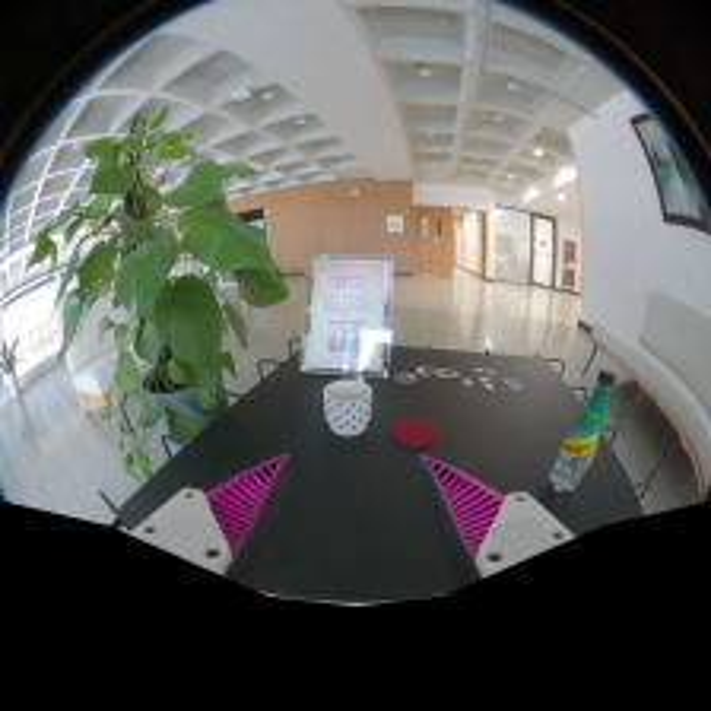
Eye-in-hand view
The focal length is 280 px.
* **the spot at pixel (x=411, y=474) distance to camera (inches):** 16.3
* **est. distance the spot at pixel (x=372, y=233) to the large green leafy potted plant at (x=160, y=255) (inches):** 279.7
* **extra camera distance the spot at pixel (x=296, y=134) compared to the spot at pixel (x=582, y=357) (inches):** 62.9
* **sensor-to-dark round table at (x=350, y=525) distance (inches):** 12.5
